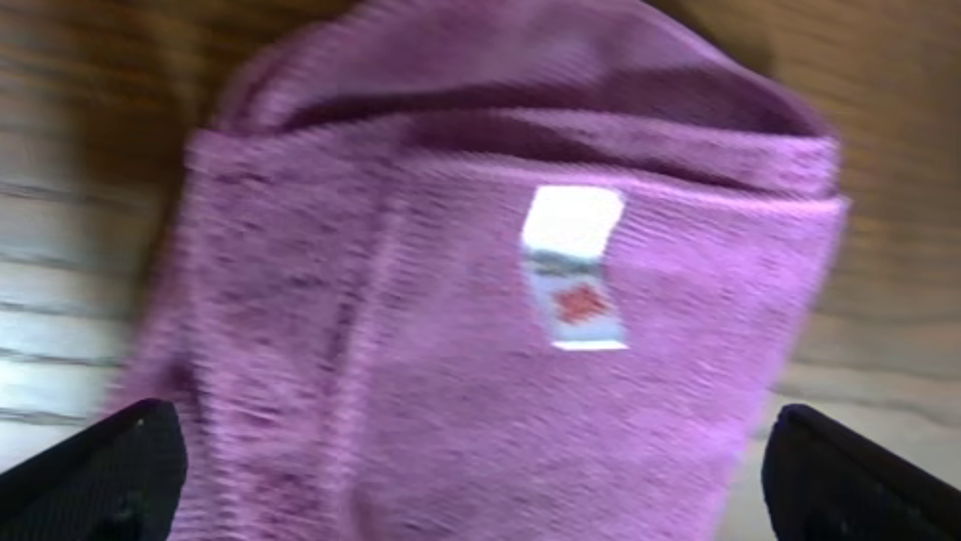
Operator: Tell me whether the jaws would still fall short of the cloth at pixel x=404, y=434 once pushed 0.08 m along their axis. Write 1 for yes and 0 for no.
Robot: 0
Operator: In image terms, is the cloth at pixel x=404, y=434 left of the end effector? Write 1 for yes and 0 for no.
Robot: 1
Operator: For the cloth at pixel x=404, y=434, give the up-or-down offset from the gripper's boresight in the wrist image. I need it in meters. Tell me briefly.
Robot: 0.034 m down.
